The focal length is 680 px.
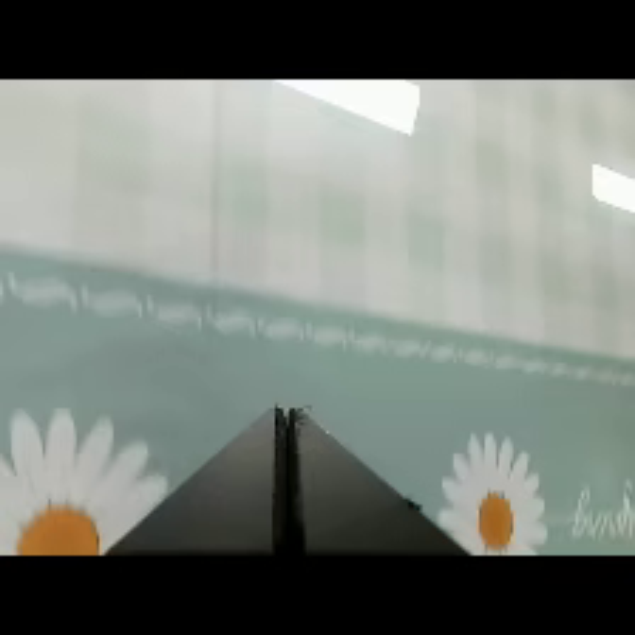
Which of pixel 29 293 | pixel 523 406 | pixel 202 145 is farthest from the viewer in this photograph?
pixel 523 406

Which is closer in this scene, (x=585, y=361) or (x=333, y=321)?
(x=333, y=321)

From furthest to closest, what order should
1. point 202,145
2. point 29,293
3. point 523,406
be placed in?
point 523,406
point 202,145
point 29,293

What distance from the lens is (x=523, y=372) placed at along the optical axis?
537mm

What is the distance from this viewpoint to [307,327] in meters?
0.417

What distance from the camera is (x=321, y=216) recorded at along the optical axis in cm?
43.4

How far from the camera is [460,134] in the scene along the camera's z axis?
0.529 m

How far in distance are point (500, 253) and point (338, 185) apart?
167 mm

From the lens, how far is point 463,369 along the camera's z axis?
49.7 centimetres

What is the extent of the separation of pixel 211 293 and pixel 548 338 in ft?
1.036

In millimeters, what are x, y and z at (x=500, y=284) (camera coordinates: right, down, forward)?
(160, -34, 534)

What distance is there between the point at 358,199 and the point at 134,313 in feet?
0.592

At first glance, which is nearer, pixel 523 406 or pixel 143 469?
pixel 143 469

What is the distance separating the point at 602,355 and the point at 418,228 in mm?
242

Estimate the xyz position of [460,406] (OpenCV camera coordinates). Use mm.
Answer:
(118, 56, 489)

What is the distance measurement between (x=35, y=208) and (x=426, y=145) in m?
0.294

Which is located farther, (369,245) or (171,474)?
(369,245)

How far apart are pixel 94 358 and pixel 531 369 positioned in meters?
0.355

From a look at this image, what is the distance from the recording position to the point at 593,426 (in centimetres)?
58.4

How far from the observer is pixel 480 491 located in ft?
1.602

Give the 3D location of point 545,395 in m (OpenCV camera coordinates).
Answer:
(0.202, 0.054, 0.550)

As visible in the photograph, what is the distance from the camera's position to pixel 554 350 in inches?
22.25

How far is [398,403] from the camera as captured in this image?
0.453m
